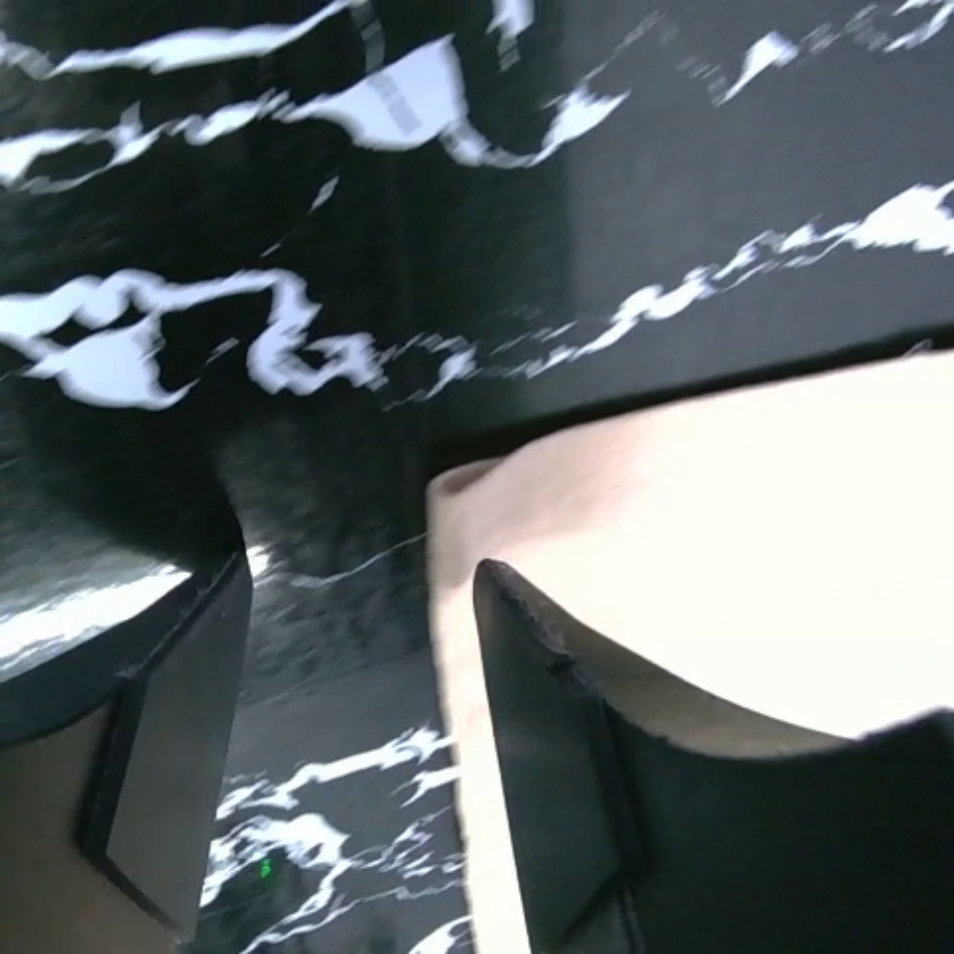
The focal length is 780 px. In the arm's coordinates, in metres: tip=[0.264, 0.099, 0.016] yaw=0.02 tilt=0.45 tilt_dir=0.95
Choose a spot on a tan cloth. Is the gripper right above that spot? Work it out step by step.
Tan cloth: at (788, 541)
Where the gripper would land: (346, 557)
Gap right in the image ≈ 0.112 m
Gap up in the image ≈ -0.013 m, ignoring height (the point only appears above the landing spot because of the viewpoint)
Image right, in the arm's axes = (cos(yaw), sin(yaw)) = (cos(0.02), sin(0.02)) = (1.000, 0.020)
Image up, in the arm's axes = (-sin(yaw), cos(yaw)) = (-0.020, 1.000)
Move = gap right × image right + gap up × image up = 0.112 × (1.000, 0.020) + (-0.013) × (-0.020, 1.000) = (0.112, -0.011) m
Goal = tip + move = (0.264, 0.099) + (0.112, -0.011) = (0.376, 0.088) m
Length of the move = √(0.112² + (-0.011)²) = 0.113 m
Lined up (within 0.02 m)? 0.113 ≥ 0.02, so no
